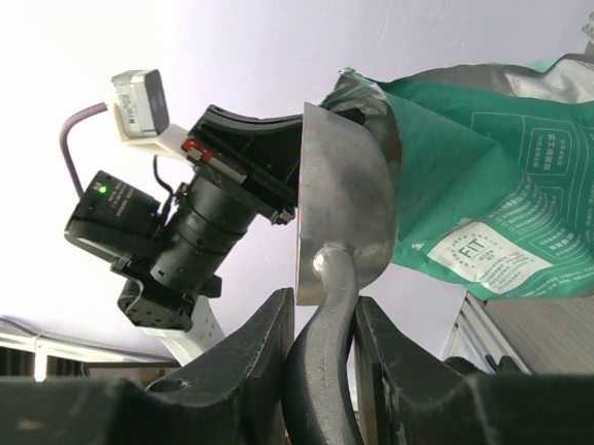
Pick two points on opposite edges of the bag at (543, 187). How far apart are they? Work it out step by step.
True size ≈ 17.4 cm
Opposite edges: (543, 297), (545, 64)
Size in pixels = sqrt((545 - 543)^2 + (297 - 64)^2) = 233 px
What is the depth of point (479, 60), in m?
0.75
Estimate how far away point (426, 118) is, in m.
0.25
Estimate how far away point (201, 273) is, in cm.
38.2
